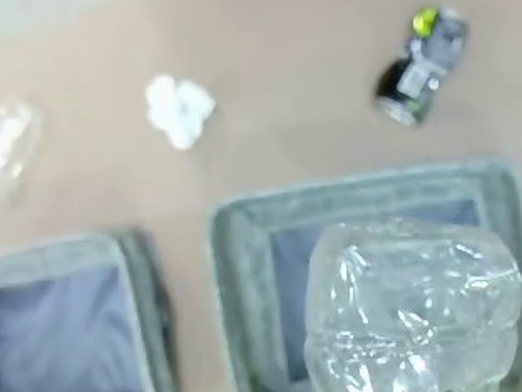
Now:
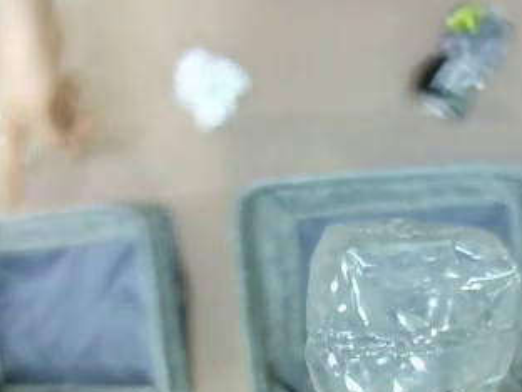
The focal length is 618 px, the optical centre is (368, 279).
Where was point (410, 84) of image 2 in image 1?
[372, 91]
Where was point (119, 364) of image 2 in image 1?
[110, 388]
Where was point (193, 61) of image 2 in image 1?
[160, 86]
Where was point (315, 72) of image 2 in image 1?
[276, 88]
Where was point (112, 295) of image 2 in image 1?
[99, 322]
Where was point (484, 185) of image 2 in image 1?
[448, 182]
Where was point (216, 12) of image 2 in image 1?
[176, 38]
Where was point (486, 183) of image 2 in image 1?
[450, 180]
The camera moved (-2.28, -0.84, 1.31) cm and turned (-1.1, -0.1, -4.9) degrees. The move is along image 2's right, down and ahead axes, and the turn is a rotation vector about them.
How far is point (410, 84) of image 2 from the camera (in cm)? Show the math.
Same point in image 1: (372, 91)
Lens distortion: too large to triangulate
Estimated depth ≈ 57.7 cm
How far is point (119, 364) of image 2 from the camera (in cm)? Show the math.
Same point in image 1: (110, 388)
Lens distortion: too large to triangulate
Estimated depth ≈ 62.3 cm
